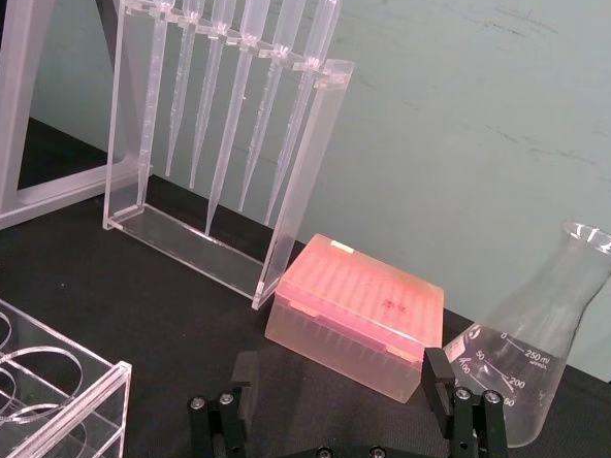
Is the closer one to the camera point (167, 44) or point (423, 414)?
point (423, 414)

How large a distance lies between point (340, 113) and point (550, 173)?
1.084 ft

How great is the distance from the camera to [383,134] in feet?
2.133

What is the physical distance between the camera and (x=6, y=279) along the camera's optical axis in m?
0.274

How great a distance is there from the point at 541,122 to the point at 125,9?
0.547 m

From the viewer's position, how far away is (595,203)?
591 millimetres

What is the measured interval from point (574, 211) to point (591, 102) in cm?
16.0

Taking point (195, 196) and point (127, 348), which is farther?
point (195, 196)

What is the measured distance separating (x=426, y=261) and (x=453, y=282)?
0.198 feet

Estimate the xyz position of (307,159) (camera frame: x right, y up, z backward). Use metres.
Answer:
(0.001, 0.046, -0.266)

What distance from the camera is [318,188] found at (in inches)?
28.49

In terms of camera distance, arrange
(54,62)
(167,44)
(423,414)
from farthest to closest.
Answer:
1. (54,62)
2. (167,44)
3. (423,414)

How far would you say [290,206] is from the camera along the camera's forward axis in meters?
0.284

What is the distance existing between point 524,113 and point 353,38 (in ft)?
0.892

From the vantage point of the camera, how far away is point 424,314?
0.941ft

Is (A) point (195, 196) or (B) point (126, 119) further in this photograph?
(A) point (195, 196)

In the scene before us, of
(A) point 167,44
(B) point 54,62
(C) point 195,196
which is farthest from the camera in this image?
(B) point 54,62

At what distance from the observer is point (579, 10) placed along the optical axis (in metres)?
0.507

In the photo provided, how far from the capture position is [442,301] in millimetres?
307

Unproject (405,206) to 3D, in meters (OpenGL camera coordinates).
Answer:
(0.169, 0.038, -0.689)

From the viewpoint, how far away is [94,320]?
0.872 feet

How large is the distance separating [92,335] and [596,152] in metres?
0.650

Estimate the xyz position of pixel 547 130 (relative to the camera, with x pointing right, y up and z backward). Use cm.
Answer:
(34.6, 14.1, -57.3)
